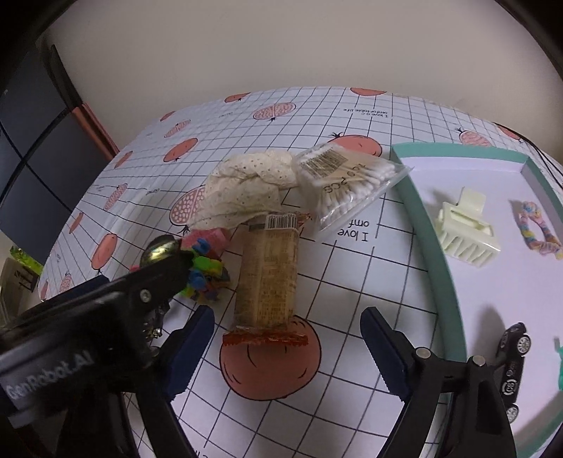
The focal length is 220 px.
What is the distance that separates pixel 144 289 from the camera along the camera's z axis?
0.246ft

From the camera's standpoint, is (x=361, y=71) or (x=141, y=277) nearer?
(x=141, y=277)

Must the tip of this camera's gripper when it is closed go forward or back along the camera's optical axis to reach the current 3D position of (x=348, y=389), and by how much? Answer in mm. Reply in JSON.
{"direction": "back", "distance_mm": 21}

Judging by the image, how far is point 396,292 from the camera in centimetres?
13.1

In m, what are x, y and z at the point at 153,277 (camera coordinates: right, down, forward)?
(-0.058, 0.013, 0.082)

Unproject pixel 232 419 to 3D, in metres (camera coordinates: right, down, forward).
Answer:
(-0.035, 0.116, 0.111)

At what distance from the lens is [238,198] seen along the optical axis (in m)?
0.155

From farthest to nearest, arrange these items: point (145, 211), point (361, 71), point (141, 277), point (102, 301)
1. point (361, 71)
2. point (145, 211)
3. point (141, 277)
4. point (102, 301)

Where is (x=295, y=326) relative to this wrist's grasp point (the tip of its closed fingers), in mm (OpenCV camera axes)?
(6, 15, 8)

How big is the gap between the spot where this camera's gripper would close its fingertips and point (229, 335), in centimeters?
4.2

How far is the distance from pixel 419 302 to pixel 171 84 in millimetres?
825

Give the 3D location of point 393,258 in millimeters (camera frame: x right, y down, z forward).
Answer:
(79, 8, 144)

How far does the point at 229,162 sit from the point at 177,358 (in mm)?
155

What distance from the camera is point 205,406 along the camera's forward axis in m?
0.118

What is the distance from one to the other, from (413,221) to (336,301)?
0.087 metres

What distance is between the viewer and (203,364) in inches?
5.33

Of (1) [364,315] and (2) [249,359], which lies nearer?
(1) [364,315]

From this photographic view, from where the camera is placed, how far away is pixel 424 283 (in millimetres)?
128

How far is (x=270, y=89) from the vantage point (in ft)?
1.243

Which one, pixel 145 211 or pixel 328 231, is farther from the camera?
pixel 145 211

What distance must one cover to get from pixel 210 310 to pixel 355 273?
99mm

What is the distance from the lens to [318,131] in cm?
24.7

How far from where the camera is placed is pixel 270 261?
0.453ft

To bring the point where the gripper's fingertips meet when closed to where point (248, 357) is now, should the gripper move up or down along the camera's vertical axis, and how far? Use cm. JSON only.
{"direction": "down", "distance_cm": 3.8}

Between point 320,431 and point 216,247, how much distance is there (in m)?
0.155

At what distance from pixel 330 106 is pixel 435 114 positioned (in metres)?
0.171

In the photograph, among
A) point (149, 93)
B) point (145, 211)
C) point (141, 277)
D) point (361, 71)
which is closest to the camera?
point (141, 277)
